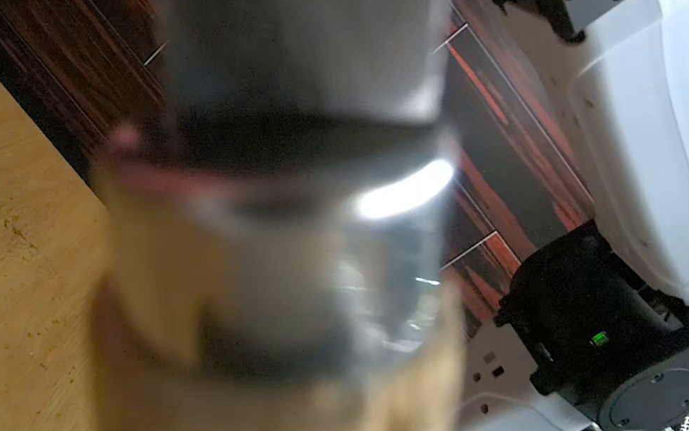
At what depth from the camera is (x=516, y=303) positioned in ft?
1.134

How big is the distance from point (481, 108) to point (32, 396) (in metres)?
0.550

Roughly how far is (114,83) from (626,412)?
0.585m

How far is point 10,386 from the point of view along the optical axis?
35.7 cm

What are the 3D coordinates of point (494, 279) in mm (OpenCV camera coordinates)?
(185, 72, 687)

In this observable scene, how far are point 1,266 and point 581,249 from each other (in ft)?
1.523

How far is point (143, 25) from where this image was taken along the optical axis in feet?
1.807

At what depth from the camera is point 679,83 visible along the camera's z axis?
0.232 meters

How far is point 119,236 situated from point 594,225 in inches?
12.26

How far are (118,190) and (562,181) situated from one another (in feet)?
2.128

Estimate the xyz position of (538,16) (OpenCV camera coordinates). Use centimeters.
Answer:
(8.0, -8.0, 21.4)

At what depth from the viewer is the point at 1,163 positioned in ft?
1.502

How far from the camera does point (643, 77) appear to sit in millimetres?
226

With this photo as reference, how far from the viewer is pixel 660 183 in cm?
25.7

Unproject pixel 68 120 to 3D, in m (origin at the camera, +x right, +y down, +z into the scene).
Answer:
(-0.377, -0.120, 0.584)

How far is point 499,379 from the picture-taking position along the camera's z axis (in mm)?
338

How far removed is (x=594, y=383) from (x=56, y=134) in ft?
2.051

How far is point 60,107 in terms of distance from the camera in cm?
57.7
